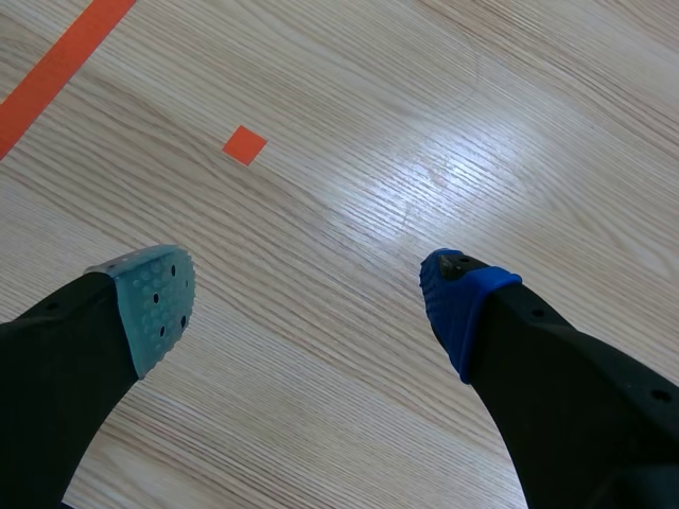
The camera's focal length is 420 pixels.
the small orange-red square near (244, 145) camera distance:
25.6 cm
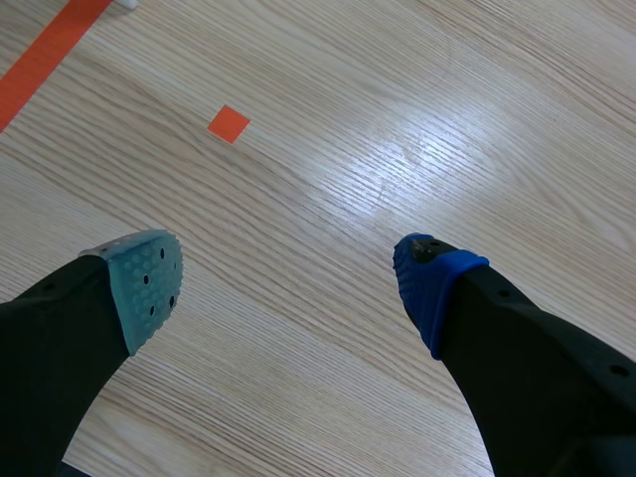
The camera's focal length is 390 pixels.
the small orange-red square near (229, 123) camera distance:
25.2 cm
